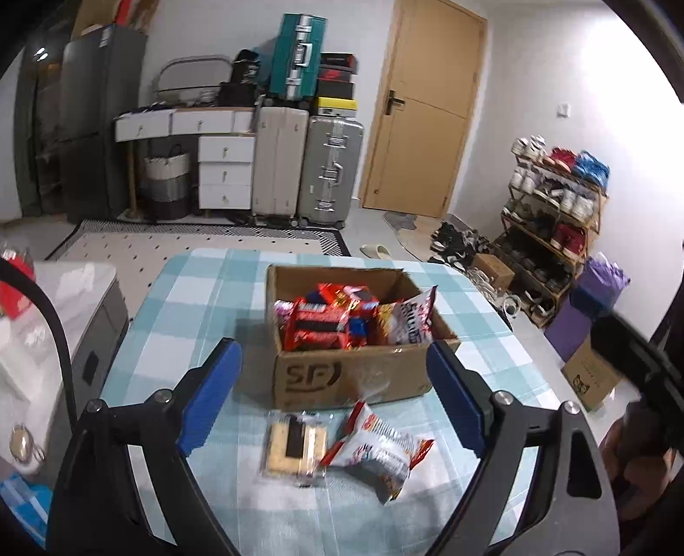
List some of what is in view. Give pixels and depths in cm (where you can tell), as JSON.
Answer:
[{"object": "shoe rack", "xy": [554, 205], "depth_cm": 140.1}, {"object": "brown cardboard box", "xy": [341, 379], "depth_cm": 32.2}, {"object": "grey cabinet", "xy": [80, 327]}, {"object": "blue-checked table", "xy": [189, 309], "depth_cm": 45.7}, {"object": "door", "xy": [428, 105], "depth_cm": 220.4}, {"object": "white-and-red snack bag", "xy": [380, 448], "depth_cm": 26.8}]

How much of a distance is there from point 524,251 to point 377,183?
5.208 feet

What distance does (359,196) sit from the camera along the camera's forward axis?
266.9 centimetres

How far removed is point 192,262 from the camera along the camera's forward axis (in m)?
0.58

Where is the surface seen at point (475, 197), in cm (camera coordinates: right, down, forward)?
(151.3, -89.4, 266.6)

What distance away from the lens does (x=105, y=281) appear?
22.45 inches

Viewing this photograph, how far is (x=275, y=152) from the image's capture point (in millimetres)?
1734

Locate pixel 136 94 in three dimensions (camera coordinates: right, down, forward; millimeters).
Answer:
(-1724, -1532, 1328)

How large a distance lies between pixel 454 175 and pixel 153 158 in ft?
9.90

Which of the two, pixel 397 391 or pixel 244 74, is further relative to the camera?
pixel 244 74

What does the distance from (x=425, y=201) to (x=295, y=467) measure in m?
3.00

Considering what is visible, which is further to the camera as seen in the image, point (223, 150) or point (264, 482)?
point (223, 150)

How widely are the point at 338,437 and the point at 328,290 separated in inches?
8.81

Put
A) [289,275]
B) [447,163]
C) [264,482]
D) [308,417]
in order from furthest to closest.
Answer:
1. [447,163]
2. [289,275]
3. [308,417]
4. [264,482]

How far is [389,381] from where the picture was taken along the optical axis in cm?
35.1

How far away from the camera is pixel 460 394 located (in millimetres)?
82

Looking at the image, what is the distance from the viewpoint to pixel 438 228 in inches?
106.57

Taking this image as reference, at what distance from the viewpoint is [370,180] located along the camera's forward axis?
8.516 ft
